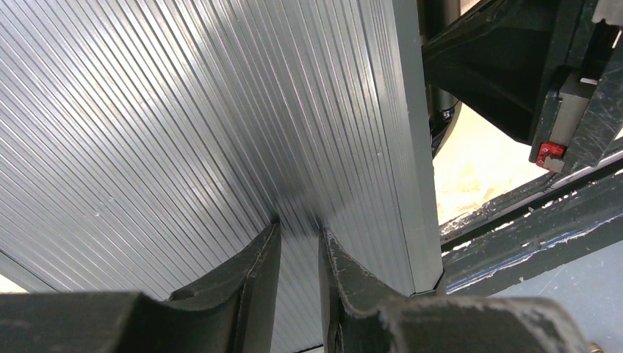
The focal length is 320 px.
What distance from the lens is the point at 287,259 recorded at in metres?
0.160

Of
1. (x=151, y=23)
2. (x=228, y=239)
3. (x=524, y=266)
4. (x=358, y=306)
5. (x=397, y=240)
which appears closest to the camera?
(x=358, y=306)

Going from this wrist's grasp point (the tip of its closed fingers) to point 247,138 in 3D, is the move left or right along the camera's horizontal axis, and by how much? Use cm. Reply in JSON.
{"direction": "left", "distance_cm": 1.8}

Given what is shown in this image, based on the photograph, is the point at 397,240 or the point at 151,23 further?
the point at 397,240

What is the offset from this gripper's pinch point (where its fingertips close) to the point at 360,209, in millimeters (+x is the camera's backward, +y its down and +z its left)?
(-2, -9, -28)

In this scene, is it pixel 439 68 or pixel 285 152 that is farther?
pixel 439 68

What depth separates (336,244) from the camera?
11.4cm

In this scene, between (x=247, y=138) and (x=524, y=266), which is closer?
(x=247, y=138)

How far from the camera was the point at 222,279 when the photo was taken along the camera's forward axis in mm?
83

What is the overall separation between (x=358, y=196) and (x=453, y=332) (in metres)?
0.115

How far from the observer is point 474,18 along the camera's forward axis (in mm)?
126

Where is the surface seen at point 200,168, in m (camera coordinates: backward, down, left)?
(-0.124, -0.004, 0.045)

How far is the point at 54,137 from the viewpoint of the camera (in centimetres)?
10.8

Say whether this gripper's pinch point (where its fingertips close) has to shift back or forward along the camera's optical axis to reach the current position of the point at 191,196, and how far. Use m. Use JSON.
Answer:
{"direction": "back", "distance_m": 0.018}

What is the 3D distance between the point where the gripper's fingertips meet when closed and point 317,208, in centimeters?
1.4

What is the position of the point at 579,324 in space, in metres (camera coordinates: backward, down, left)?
(-0.467, 0.218, -0.393)

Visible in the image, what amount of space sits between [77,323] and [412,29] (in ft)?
0.383

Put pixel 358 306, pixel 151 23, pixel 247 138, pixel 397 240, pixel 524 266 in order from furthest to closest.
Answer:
pixel 524 266, pixel 397 240, pixel 247 138, pixel 151 23, pixel 358 306

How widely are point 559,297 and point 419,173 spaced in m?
0.415

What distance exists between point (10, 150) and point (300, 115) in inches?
3.95

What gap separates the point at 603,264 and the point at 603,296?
0.268 ft

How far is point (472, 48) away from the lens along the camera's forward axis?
13.9cm

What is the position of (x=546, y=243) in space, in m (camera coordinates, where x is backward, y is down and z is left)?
(-0.340, 0.071, -0.251)

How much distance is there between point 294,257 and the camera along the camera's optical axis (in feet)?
0.524

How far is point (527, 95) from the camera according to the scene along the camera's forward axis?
0.426 feet

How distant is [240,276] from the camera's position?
8.4cm

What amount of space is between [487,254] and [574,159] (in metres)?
0.254
